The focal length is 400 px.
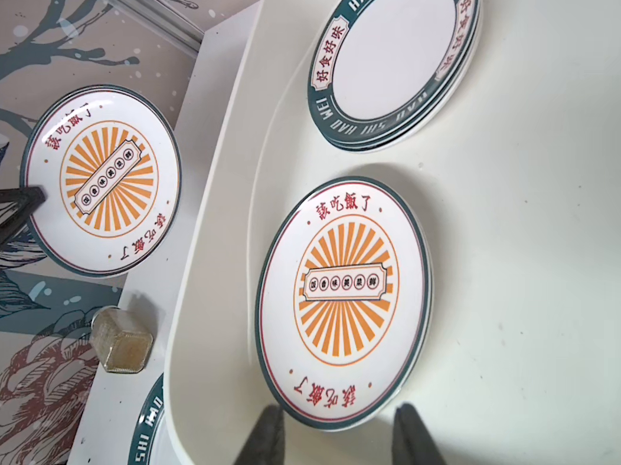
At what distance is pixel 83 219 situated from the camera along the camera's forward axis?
0.427m

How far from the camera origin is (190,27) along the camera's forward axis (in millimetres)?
753

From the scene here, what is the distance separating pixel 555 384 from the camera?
0.706ft

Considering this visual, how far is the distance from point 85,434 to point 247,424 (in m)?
0.419

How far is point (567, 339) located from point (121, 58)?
0.767 m

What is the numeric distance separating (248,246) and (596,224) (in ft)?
0.914

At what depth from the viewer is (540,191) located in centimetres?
24.1

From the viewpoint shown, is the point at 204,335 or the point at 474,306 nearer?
the point at 474,306

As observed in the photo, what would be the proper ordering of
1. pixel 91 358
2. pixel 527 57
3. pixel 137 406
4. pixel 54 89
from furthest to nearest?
pixel 91 358 → pixel 54 89 → pixel 137 406 → pixel 527 57

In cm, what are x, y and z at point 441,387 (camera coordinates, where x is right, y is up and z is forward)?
(8.6, -9.2, 26.0)

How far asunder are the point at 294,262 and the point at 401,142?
14.0cm

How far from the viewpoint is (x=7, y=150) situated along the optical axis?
2.033 ft

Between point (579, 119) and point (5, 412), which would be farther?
point (5, 412)

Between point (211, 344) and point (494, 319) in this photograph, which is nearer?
point (494, 319)

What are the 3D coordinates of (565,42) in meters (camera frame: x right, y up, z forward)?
(0.172, 0.119, 0.247)

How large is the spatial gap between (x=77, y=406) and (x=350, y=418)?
62.1 cm

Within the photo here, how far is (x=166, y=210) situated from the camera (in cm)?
39.9

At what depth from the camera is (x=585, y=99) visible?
9.13 inches

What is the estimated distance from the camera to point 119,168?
41.6 centimetres

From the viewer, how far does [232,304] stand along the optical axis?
37.4 centimetres

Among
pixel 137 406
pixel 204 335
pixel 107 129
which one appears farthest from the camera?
pixel 137 406

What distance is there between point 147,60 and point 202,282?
54.7cm

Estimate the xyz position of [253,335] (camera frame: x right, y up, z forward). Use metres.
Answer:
(-0.051, -0.087, 0.381)
